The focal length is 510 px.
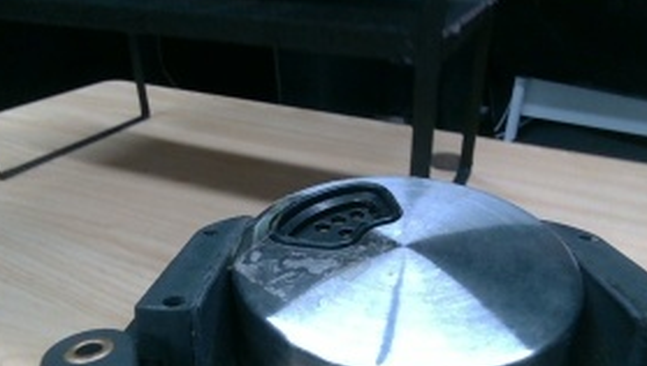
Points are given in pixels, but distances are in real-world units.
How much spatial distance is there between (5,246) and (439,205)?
0.388 meters

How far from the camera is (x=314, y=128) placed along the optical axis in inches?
23.10

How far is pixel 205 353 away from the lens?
0.069 meters

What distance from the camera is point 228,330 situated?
0.079 meters

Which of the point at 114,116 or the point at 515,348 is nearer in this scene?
the point at 515,348

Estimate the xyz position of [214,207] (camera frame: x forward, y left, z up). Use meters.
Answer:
(0.423, 0.090, -0.021)

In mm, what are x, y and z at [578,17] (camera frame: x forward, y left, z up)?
(760, -386, 250)

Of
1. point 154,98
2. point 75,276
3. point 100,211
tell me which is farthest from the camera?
point 154,98

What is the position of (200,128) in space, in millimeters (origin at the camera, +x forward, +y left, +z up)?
(596, 141, 62)

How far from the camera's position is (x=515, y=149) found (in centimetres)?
51.9

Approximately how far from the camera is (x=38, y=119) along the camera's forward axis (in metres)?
0.646

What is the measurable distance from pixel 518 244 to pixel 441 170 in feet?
1.325

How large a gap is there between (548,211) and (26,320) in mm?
378

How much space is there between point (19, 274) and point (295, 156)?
261 mm

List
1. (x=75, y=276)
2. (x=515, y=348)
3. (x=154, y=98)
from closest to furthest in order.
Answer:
(x=515, y=348) → (x=75, y=276) → (x=154, y=98)

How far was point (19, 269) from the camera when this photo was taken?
1.156ft

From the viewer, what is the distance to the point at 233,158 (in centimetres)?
51.5

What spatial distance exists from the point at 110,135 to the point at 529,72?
2.147ft

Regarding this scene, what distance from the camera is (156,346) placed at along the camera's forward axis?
67 mm

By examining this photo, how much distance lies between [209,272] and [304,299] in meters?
0.015

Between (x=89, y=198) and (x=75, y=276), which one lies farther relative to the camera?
(x=89, y=198)

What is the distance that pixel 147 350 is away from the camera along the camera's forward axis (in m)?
0.067
